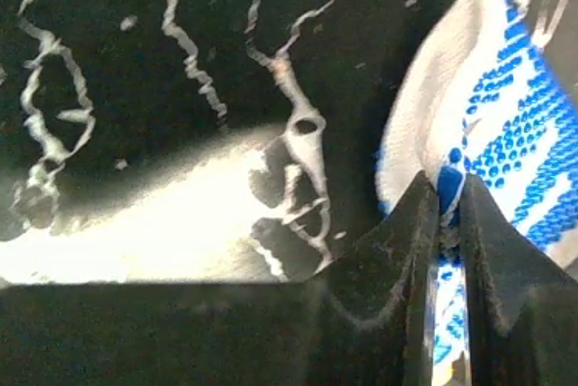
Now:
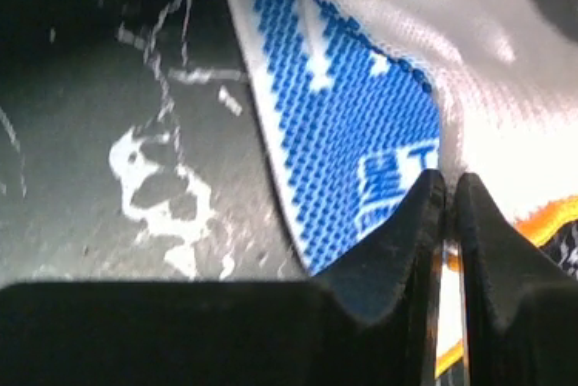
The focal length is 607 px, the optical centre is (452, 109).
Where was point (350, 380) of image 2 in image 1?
on the gripper
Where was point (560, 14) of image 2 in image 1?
out of view
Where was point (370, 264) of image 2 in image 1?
on the gripper
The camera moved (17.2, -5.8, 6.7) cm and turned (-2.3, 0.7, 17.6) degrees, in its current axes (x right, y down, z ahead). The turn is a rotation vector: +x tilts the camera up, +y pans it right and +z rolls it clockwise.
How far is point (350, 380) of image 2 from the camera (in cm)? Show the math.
In image 1: it moves with the camera, so can't triangulate
Estimated depth ≈ 4.6 cm
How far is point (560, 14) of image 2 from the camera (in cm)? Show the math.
In image 1: out of view, so can't triangulate
Estimated depth ≈ 31.5 cm
